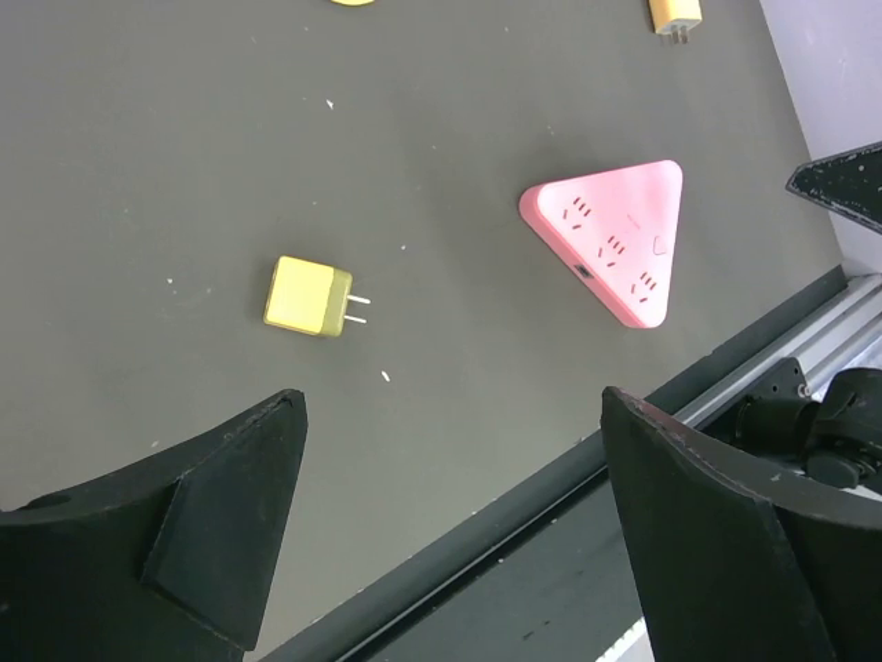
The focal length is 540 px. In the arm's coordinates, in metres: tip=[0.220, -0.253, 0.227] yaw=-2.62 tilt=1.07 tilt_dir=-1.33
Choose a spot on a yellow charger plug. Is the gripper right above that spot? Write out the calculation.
Yellow charger plug: pixel (310, 297)
Going straight down, the gripper lands at: (302, 402)
Offset right in the image ≈ -0.003 m
Offset up in the image ≈ 0.062 m
Image right, in the arm's axes = (cos(yaw), sin(yaw)) = (cos(-2.62), sin(-2.62)) = (-0.867, -0.498)
Image up, in the arm's axes = (-sin(yaw), cos(yaw)) = (0.498, -0.867)
Move = offset right · image right + offset up · image up = -0.003 · (-0.867, -0.498) + 0.062 · (0.498, -0.867) = (0.033, -0.052) m
New position = tip + move = (0.220, -0.253) + (0.033, -0.052) = (0.253, -0.305) m
Distance to move = √(0.033² + (-0.052)²) = 0.062 m
Lined up (within 0.02 m)? 0.062 ≥ 0.02, so no
